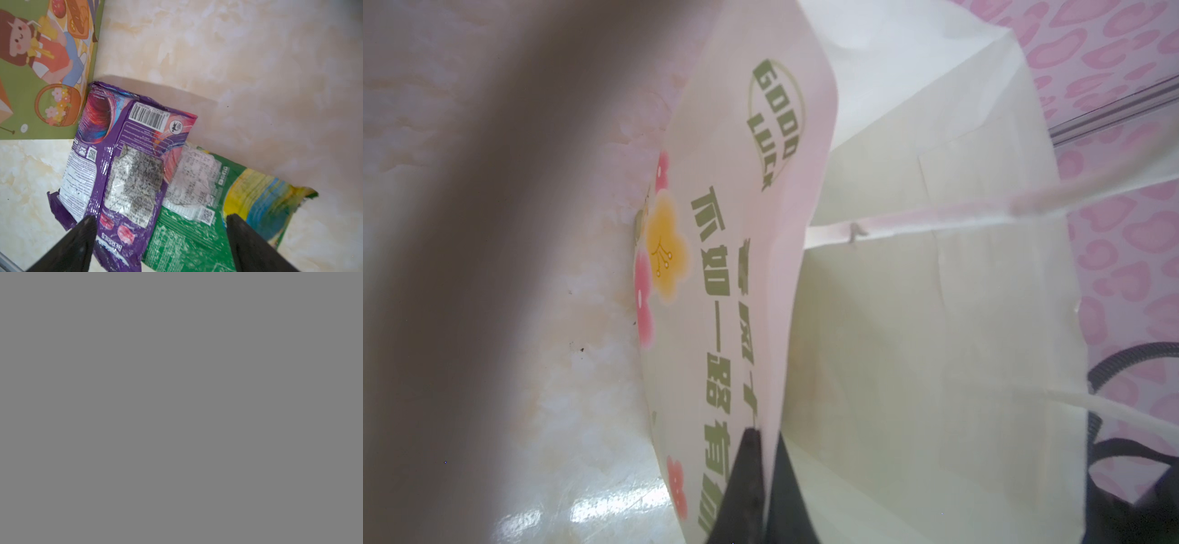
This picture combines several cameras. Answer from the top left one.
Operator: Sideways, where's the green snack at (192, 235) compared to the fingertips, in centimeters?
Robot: 2.9 to the right
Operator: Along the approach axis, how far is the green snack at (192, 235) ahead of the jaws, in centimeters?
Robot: 2.0
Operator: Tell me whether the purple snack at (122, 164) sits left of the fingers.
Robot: Yep
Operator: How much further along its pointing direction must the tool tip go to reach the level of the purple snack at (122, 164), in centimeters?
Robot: 5.1
